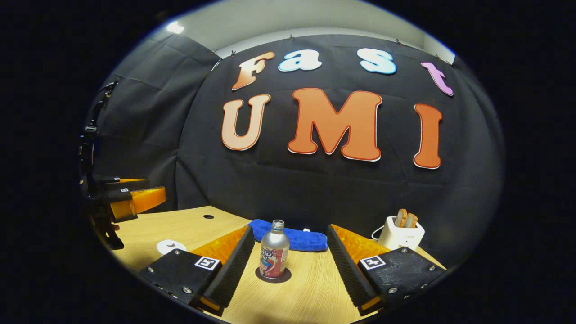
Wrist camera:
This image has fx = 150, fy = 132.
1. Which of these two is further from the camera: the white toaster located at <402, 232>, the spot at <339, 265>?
Measured from the camera, the farther of the white toaster located at <402, 232> and the spot at <339, 265> is the white toaster located at <402, 232>.
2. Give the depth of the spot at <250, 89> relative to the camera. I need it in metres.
The camera sees the spot at <250, 89> at a depth of 0.672 m.
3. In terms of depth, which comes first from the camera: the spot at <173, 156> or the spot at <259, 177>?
Comparing how far the spot at <173, 156> and the spot at <259, 177> are from the camera, the nearer is the spot at <259, 177>.
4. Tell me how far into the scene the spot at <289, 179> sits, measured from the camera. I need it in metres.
The distance from the camera to the spot at <289, 179> is 0.569 m.
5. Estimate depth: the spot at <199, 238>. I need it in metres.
In camera coordinates, the spot at <199, 238> has a depth of 0.374 m.
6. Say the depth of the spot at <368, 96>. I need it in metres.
The spot at <368, 96> is at a depth of 0.440 m.
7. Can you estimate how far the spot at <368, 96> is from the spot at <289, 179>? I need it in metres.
A straight line from the spot at <289, 179> to the spot at <368, 96> would be 0.495 m long.
